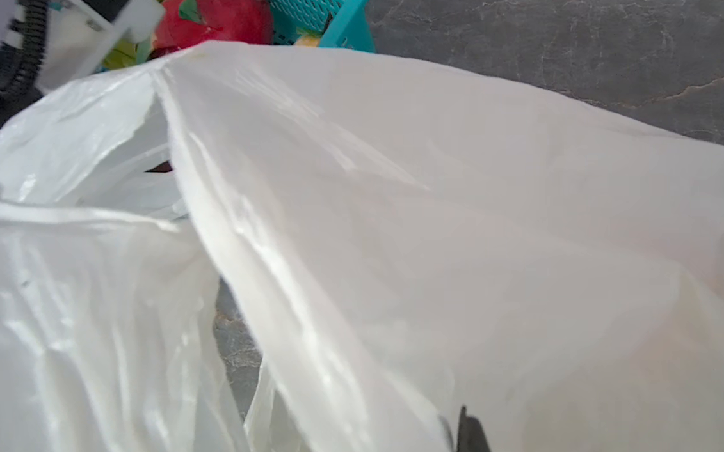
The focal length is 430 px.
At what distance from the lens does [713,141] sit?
24.2 cm

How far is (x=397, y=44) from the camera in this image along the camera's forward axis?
385mm

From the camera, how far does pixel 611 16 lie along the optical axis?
29.3 centimetres

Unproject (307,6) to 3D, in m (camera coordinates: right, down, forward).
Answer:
(-0.045, -0.184, 0.389)

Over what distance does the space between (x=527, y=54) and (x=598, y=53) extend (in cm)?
5.4

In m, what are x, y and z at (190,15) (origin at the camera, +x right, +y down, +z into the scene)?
(-0.131, -0.158, 0.367)

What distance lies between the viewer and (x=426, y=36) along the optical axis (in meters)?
0.37

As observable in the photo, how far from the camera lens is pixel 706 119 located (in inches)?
9.69

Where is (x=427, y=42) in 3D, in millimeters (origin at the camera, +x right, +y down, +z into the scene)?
(59, -153, 370)

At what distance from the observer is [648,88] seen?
0.881 ft

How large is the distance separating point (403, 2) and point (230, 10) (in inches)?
5.92

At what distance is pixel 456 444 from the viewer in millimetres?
81

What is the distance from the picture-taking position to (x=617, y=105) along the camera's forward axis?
27.7 centimetres

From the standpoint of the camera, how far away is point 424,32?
14.74 inches
